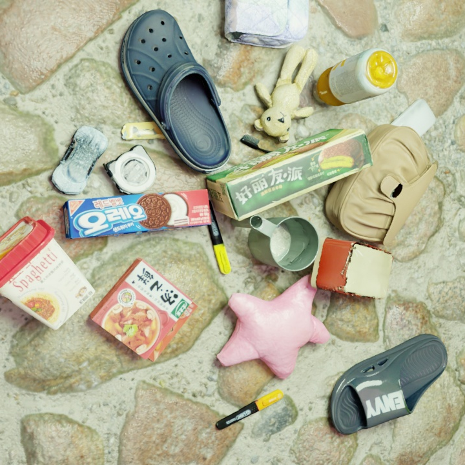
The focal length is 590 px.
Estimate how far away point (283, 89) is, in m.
0.923
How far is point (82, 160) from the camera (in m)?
0.836
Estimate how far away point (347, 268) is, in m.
0.930
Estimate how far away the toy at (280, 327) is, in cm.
96.1
